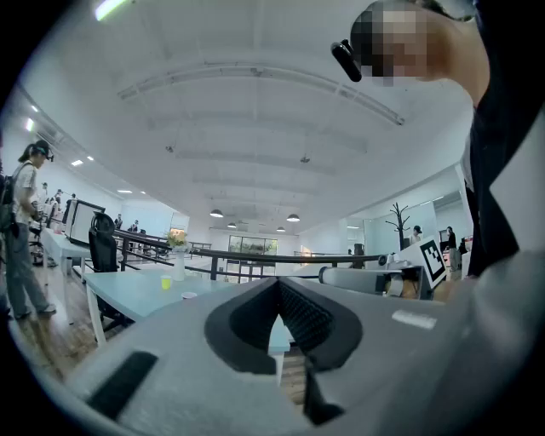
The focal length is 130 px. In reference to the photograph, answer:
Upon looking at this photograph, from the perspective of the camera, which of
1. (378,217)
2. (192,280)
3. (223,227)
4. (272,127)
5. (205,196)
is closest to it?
(192,280)

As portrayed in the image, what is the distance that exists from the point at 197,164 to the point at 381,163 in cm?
553.6

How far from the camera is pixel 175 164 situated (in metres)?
3.584

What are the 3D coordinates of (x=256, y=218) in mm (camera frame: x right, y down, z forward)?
(-957, 114, 6610)

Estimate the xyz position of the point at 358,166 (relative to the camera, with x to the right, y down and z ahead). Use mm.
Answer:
(2462, -1469, 3272)

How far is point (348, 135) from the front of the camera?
2498 millimetres

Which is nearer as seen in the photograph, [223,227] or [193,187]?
[193,187]

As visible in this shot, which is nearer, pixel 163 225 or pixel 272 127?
pixel 272 127

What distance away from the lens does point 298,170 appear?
13.337ft

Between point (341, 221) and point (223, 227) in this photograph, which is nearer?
point (341, 221)

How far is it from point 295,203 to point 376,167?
378.2 centimetres

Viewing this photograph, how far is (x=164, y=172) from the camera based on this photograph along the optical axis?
322.5 cm

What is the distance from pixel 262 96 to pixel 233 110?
67.5 centimetres

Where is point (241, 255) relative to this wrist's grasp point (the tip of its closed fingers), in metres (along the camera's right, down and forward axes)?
(-0.373, 0.376, 1.224)

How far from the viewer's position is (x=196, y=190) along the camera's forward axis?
206.87 inches

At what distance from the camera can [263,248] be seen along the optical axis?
631.2 cm

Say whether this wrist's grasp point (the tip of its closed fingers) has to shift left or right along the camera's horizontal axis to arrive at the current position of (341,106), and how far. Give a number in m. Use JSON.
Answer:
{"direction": "right", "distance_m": 1.241}

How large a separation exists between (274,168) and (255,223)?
10.463 feet

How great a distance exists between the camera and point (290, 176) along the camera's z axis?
14.763 feet

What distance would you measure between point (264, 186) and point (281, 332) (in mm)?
4942

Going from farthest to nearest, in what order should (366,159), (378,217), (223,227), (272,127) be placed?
(223,227) → (378,217) → (366,159) → (272,127)

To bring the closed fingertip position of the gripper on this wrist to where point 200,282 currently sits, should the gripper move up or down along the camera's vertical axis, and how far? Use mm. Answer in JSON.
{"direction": "down", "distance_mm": 504}

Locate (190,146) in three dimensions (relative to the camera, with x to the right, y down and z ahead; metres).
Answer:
(-2.442, -2.024, 3.047)

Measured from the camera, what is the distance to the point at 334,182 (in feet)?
14.262

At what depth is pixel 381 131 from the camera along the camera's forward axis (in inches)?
81.38

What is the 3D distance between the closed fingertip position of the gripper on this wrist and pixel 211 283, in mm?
1149

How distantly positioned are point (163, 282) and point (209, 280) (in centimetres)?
45.7
